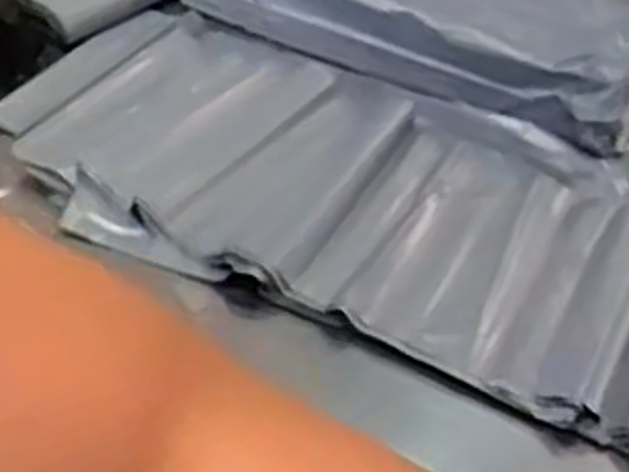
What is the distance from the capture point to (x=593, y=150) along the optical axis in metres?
1.51

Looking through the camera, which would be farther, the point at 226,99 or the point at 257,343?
the point at 226,99

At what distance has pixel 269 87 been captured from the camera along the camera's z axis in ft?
4.87

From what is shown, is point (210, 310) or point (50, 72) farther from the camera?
point (50, 72)

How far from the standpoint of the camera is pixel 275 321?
123.4 centimetres

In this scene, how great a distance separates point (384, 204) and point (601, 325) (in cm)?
26.4

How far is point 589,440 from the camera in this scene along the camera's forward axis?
3.789 ft

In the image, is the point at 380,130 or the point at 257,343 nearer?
the point at 257,343

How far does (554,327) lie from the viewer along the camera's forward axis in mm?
1227

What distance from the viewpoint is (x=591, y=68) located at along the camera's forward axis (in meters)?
1.54

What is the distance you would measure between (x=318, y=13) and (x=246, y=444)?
1377 mm

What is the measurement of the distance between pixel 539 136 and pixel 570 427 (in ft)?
1.58

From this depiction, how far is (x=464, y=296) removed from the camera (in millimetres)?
1241

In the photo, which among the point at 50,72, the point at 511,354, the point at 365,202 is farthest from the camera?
the point at 50,72

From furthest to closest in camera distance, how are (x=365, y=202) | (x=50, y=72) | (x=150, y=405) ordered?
1. (x=50, y=72)
2. (x=365, y=202)
3. (x=150, y=405)

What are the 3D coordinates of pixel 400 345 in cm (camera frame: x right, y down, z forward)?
(8.7, 11.1, 120.5)

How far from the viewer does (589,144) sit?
1510 mm

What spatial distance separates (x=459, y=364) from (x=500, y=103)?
1.541 ft

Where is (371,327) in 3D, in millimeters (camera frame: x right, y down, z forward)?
(58, 92, 1203)

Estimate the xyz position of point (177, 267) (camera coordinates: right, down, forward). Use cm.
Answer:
(-14.5, 3.3, 124.4)

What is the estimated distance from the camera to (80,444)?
28.0cm

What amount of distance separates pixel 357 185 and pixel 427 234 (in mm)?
126

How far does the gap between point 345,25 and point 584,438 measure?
0.69 metres
